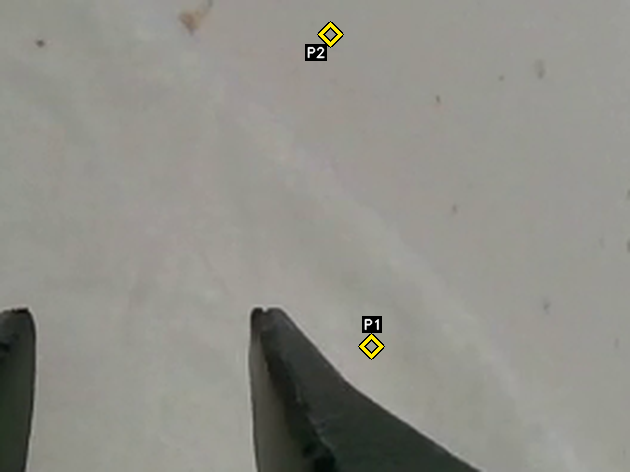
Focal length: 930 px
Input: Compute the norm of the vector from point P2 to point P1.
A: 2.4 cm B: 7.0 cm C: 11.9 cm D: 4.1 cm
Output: C
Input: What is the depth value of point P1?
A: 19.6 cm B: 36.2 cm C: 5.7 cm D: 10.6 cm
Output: B
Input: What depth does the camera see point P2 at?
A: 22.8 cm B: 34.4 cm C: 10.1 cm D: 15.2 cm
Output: B
